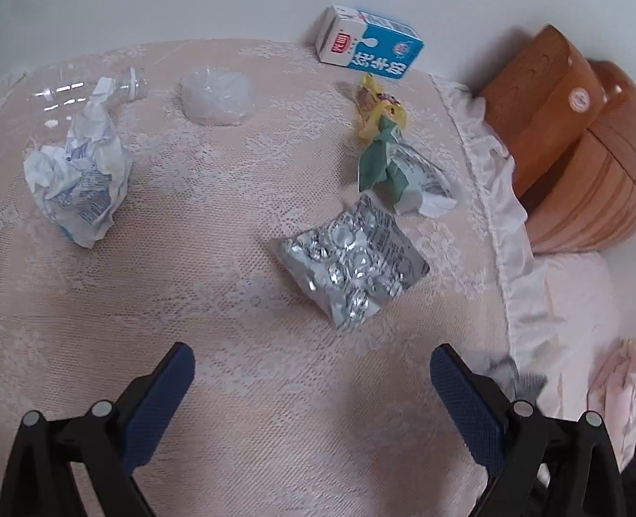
closest to lens, the crushed white printed paper wad at <79, 179> or the crumpled green-and-white wrapper at <393, 169> ... crushed white printed paper wad
proximity winner the small yellow wrapper at <376, 103> vs the flattened silver foil blister pack at <350, 264> ... flattened silver foil blister pack
depth to the table at <246, 435> (cm) ... 14.6
camera distance the blue-and-white milk carton at <369, 43> minus the spot at pixel <73, 215> (cm) ... 10.1
distance camera to the spot at pixel <142, 476> (cm) ... 11.6
closest between the spot at pixel <224, 329> and the spot at pixel <145, 131> ... spot at pixel <224, 329>
